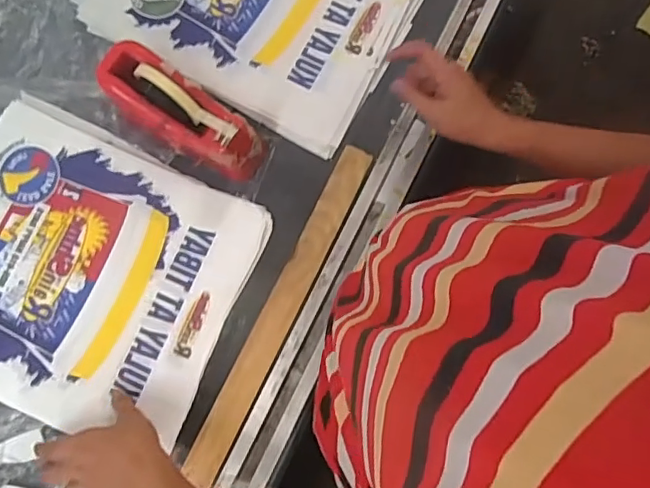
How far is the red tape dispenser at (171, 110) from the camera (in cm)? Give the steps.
Opposite edges: (101, 59), (258, 171)
Physical span ≈ 23.6 cm
Span in pixels = √((258 - 101)² + (171 - 59)²) = 193 px
Focal length ≈ 550 px
Depth = focal length · physical span / span in pixels = 550 · 23.6 / 193 = 67.3 cm
